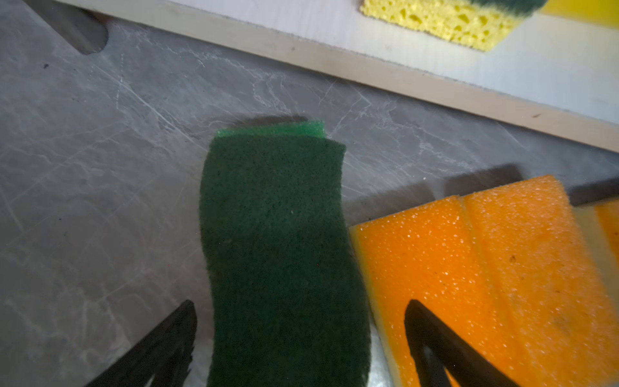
Distance from camera: which is greater, the spot at (513, 70) or the spot at (492, 166)? Answer: the spot at (492, 166)
Distance from camera: which is greater, the white two-tier metal-posted shelf near (502, 84) or the spot at (518, 227)? Answer: the spot at (518, 227)
Distance from camera: which is greater, the spot at (263, 352) or the spot at (54, 80)? Answer: the spot at (54, 80)
Compute the depth of the dark-green wavy-edged sponge near (278, 250) in camera coordinates. [inches] Answer: around 3.7 inches
Estimate the camera's range to the spot at (430, 51). [inches] Answer: around 3.9 inches
Tell me the distance between the camera and the spot at (298, 201). [inches] Answer: around 4.0 inches
Estimate the true distance between the spot at (513, 70) and the white two-tier metal-posted shelf near (502, 84). [inches] Answer: around 0.4 inches
